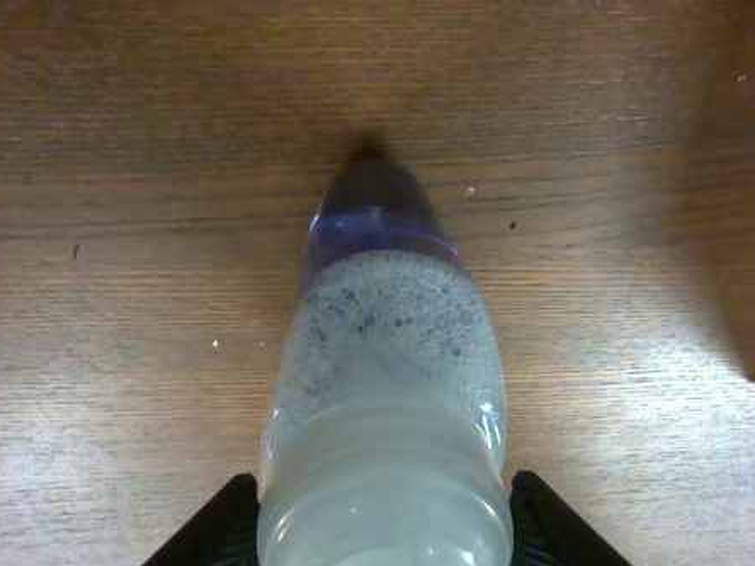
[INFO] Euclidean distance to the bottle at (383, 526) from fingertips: 2 cm
